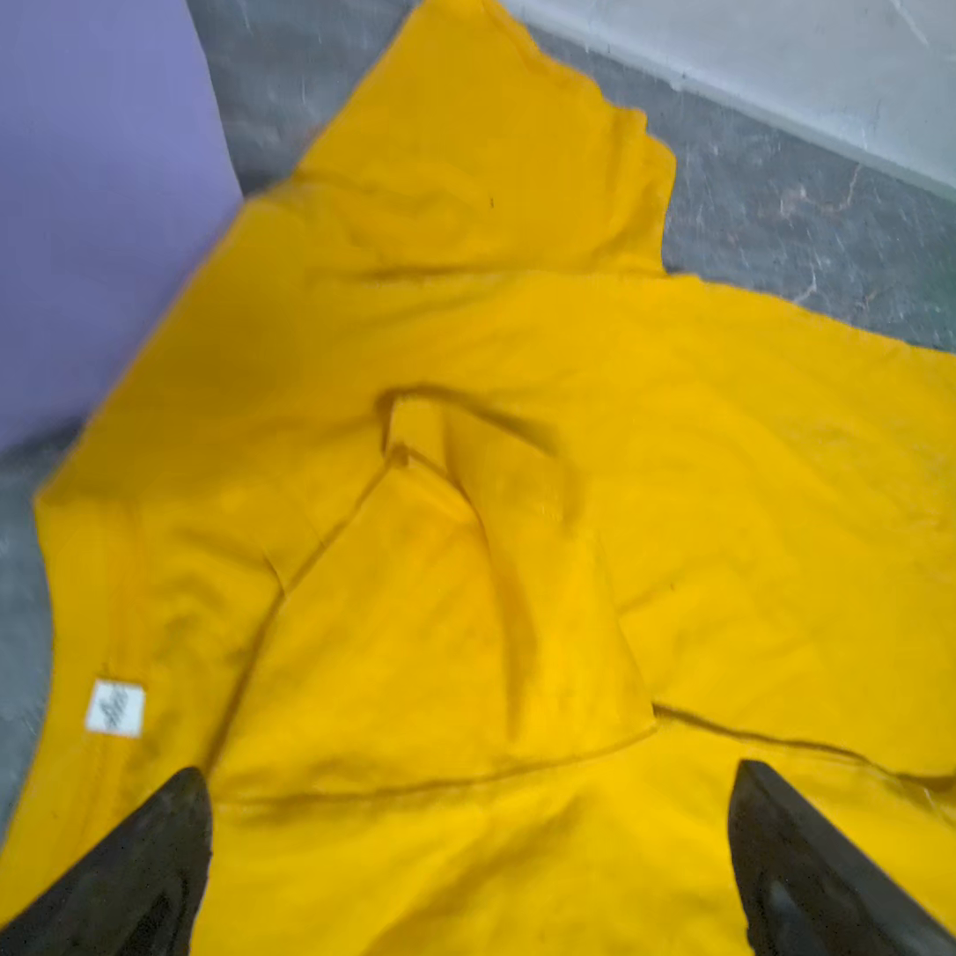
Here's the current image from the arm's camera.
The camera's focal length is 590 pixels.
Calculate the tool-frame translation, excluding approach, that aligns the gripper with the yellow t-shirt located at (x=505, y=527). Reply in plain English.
Shift 0.6 inches right and 2.0 inches down.
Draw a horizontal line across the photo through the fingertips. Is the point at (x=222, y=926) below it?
Yes.
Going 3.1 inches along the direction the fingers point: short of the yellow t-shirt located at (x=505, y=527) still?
Yes
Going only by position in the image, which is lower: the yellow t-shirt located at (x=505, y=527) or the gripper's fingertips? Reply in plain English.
The gripper's fingertips are lower in the image.
